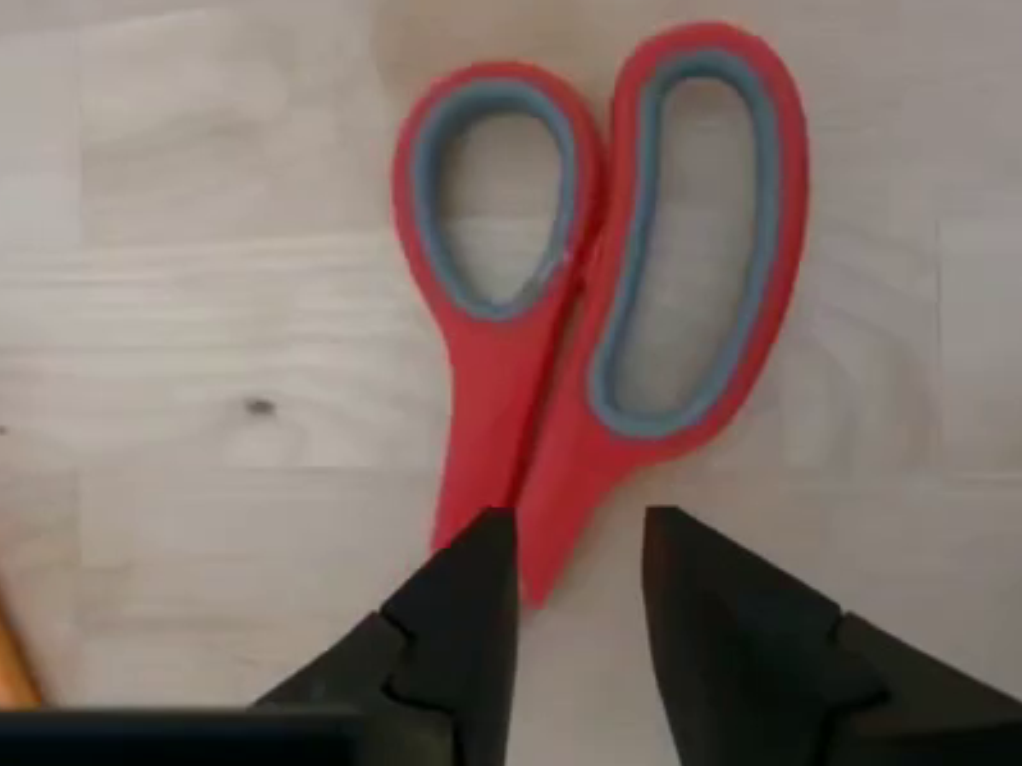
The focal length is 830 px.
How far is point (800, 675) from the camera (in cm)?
6.2
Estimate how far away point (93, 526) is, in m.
0.180
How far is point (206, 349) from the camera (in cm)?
17.3
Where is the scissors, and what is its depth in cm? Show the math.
Pixel: (546, 441)
Opposite edges: (440, 333), (789, 293)
Size in pixels = √((789 - 440)² + (333 - 293)²) = 351 px
Physical size ≈ 6.2 cm
Distance from the camera = focal length × physical size / size in pixels = 830 × 6.2 / 351 = 14.7 cm
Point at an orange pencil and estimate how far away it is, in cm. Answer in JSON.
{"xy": [11, 685], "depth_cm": 18.0}
